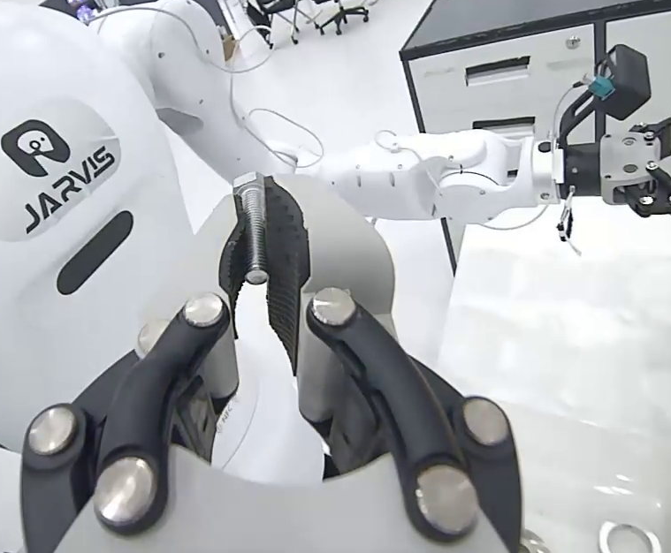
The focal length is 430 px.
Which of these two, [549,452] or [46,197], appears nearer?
[46,197]

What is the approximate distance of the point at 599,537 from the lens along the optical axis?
421 millimetres

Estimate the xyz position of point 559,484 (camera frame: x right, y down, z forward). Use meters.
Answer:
(0.220, 0.207, 0.473)

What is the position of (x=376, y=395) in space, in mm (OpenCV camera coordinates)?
(6, 21, 79)

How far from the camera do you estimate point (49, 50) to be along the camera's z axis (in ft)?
0.81

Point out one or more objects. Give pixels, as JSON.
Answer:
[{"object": "bolt", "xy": [252, 226]}]

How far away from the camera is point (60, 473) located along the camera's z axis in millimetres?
65

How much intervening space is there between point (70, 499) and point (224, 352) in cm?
3.5

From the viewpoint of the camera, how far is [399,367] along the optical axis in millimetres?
81

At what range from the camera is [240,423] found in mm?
446

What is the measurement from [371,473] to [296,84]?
3.66 m

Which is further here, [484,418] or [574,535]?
[574,535]

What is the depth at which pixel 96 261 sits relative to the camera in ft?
0.89

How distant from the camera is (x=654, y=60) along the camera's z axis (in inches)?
28.42

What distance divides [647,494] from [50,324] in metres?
0.54

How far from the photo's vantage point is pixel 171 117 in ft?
1.41

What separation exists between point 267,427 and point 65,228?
313mm

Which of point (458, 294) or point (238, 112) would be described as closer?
point (238, 112)
